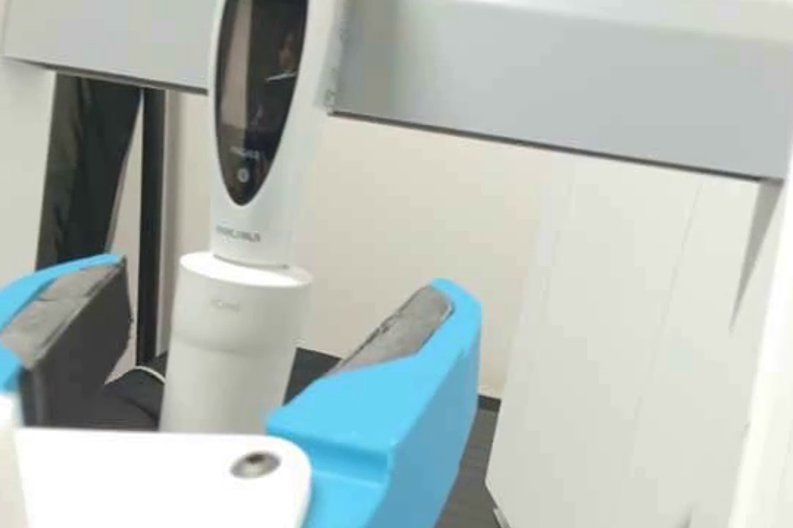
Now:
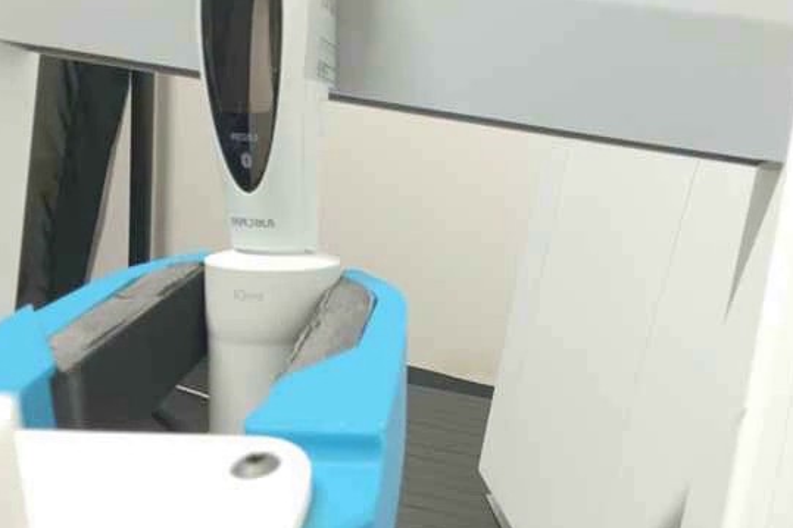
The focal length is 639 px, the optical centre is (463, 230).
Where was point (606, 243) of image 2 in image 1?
[612, 256]
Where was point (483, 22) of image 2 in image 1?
[489, 41]
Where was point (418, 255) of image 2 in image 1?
[425, 267]
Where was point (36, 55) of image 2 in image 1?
[52, 73]
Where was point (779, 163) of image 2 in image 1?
[780, 180]
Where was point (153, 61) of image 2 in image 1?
[168, 79]
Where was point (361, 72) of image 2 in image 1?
[370, 90]
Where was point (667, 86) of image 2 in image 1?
[669, 103]
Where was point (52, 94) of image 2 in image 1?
[65, 109]
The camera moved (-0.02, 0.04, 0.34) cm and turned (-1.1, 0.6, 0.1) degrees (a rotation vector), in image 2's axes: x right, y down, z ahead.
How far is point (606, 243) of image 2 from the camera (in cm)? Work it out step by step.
Match in image 1: (612, 256)
Lens distortion: small
With the camera's turn undone = (612, 256) rotated by (1.1, -0.6, -0.1) degrees = (605, 243)
Disparity in x = 605 − 606 = -1 px, too small to triangulate
Depth by eye ≈ 36.2 cm
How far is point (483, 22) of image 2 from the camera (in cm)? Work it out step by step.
Match in image 1: (489, 41)
Lens distortion: small
With the camera's turn undone = (489, 41) rotated by (1.1, -0.6, -0.1) degrees = (482, 28)
Disparity in y = 28 − 22 = 6 px, too small to triangulate
Depth by eye ≈ 18.7 cm
